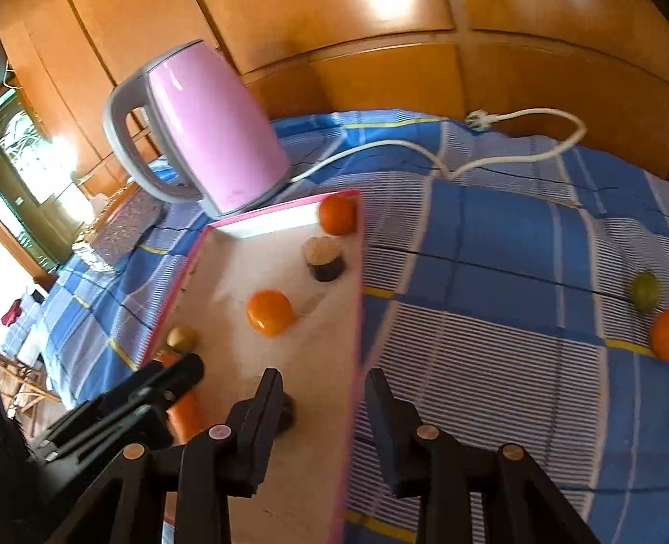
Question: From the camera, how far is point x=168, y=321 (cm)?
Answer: 25 cm

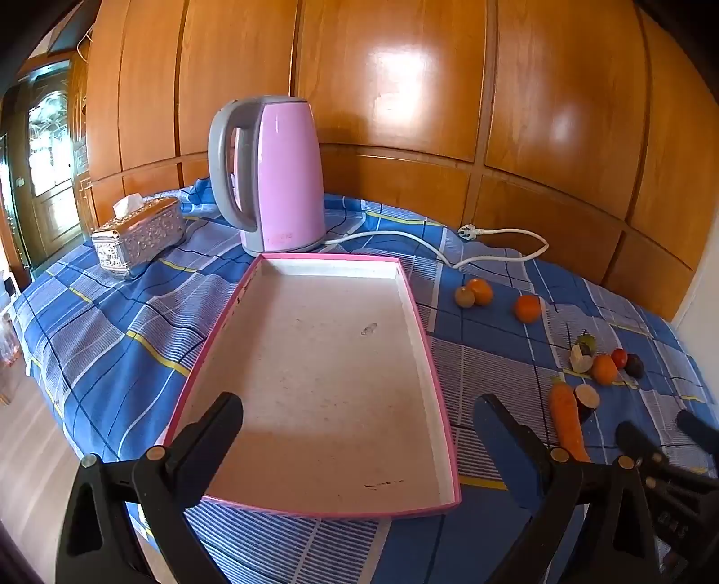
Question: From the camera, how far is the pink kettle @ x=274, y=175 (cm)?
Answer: 32 cm

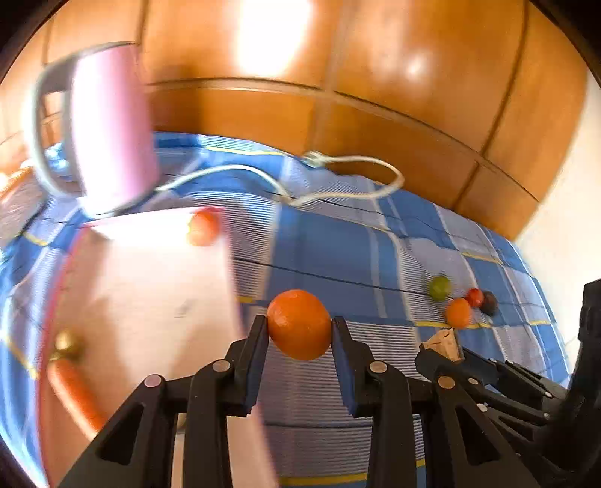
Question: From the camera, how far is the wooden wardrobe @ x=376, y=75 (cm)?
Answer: 29 cm

